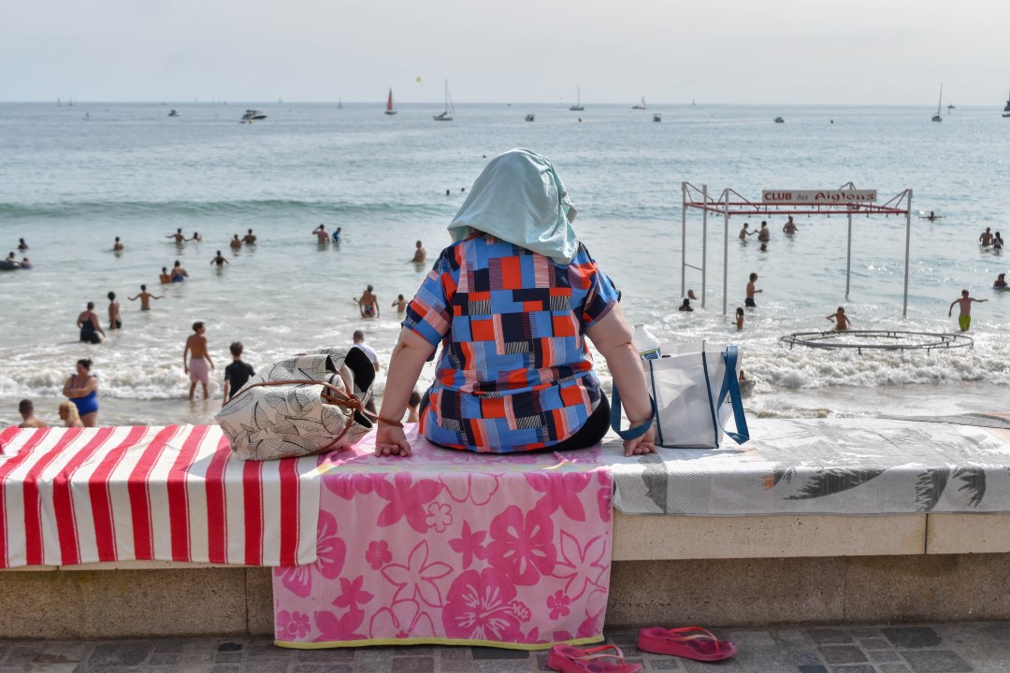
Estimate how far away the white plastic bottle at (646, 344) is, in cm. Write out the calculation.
Edge pixels: (637, 324), (654, 359)
Physical size ≈ 13.4 cm
Size in pixels = √((654 − 637)² + (359 − 324)²) = 39 px
Focal length ≈ 1050 px
Distance = focal length × physical size / size in pixels = 1050 × 13.4 / 39 = 360.8 cm
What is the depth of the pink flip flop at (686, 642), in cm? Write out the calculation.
Edge pixels: (639, 633), (737, 650)
Physical size ≈ 29.4 cm
Size in pixels = √((737 − 639)² + (650 − 633)²) = 99 px
Distance = focal length × physical size / size in pixels = 1050 × 29.4 / 99 = 311.8 cm
